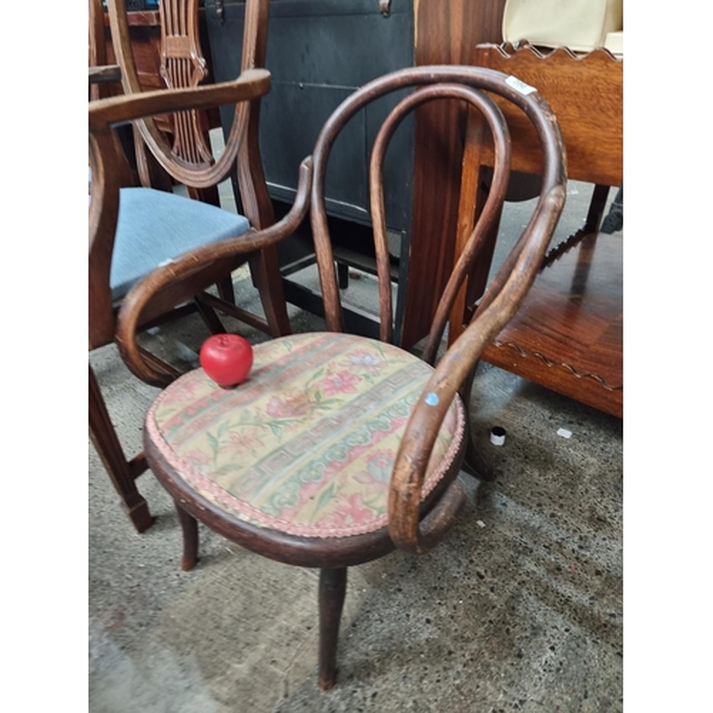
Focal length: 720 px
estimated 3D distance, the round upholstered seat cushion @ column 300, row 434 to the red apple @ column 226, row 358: 5.8 inches
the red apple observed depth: 37.4 inches
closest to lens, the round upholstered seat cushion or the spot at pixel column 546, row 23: The round upholstered seat cushion
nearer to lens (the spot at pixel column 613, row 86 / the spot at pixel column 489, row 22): The spot at pixel column 613, row 86
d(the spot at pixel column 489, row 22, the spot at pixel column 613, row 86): 12.3 inches
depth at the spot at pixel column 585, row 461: 55.1 inches
